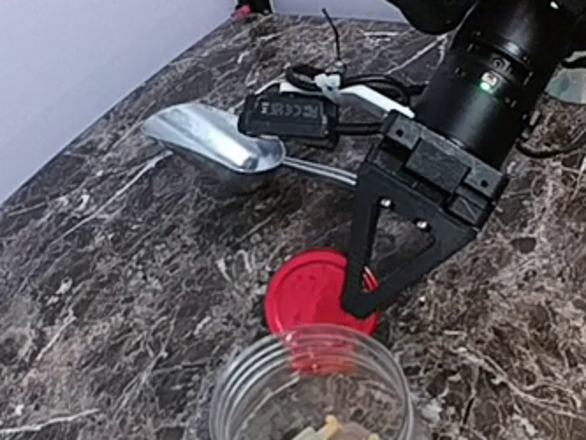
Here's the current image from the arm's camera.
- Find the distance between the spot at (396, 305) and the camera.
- The range from the camera to the spot at (396, 305) is 35.5 cm.
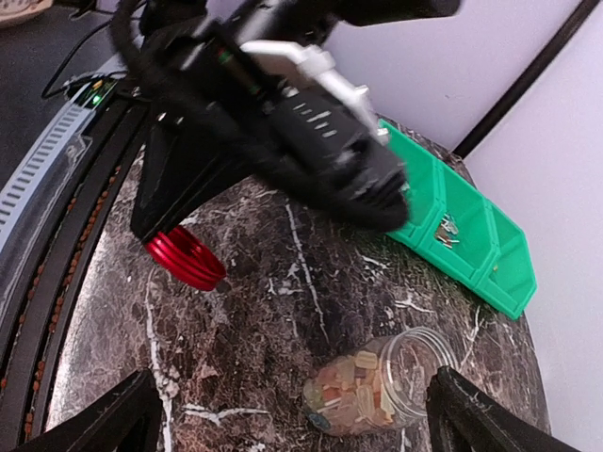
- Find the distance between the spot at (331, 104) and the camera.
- The range from the camera to the spot at (331, 104) is 10.3 cm.
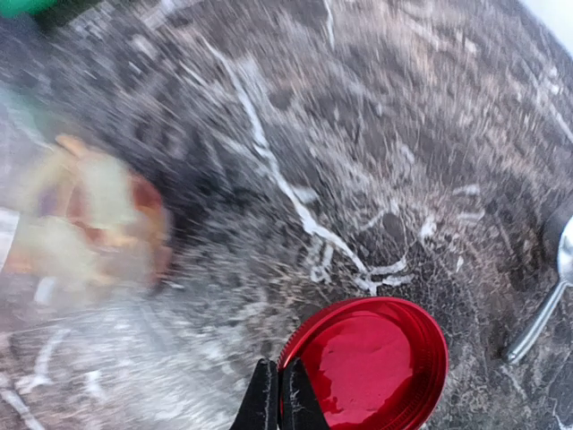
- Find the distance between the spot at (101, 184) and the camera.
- The range from the camera to the spot at (101, 184) is 9.9 cm.
